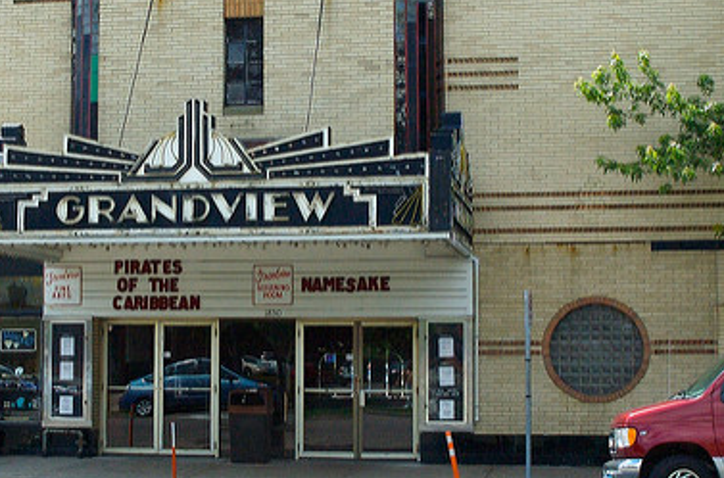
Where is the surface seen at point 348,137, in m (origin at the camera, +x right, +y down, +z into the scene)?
(-0.21, -1.55, 19.69)

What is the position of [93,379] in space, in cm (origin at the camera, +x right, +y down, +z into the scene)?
(-422, 220, 2012)

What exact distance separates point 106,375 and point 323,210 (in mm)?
5911

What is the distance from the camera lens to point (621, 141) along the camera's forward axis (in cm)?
1931

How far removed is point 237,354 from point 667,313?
6514mm

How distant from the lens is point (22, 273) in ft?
67.3

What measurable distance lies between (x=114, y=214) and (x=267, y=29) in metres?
4.63

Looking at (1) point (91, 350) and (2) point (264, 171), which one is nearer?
(2) point (264, 171)

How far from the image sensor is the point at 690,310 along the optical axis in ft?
63.0

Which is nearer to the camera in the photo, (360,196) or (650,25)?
(360,196)

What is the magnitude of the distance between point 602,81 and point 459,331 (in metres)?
4.24

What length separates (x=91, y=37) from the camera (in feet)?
66.7

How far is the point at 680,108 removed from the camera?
1734 centimetres

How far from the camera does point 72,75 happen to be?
20.5m

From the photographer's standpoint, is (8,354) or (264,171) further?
(8,354)

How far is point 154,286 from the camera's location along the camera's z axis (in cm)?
1984

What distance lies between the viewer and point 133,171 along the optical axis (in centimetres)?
1714

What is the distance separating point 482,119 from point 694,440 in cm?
689

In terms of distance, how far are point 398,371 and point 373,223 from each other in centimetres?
417

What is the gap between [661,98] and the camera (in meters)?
18.1

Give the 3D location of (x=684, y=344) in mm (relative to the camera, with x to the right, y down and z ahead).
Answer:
(4711, 1543, 19165)
